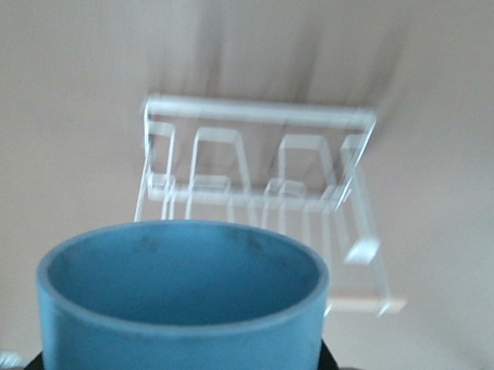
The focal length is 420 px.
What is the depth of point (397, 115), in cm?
41.8
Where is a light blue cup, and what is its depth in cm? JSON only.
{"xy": [176, 336], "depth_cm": 8.3}
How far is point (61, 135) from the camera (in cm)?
44.9
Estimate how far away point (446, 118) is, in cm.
41.9
